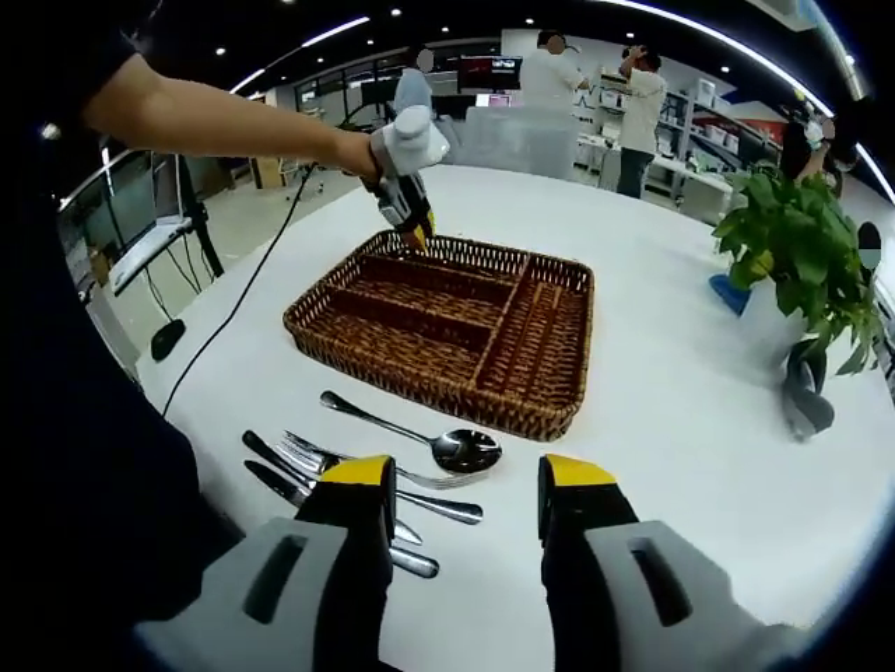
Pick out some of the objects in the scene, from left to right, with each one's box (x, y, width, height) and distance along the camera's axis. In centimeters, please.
- brown wicker basket: [284, 232, 310, 209], 31.5 cm
- silver fork: [284, 430, 203, 60], 23.5 cm
- silver spoon: [320, 391, 182, 82], 23.6 cm
- computer monitor: [475, 94, 37, 14], 229.2 cm

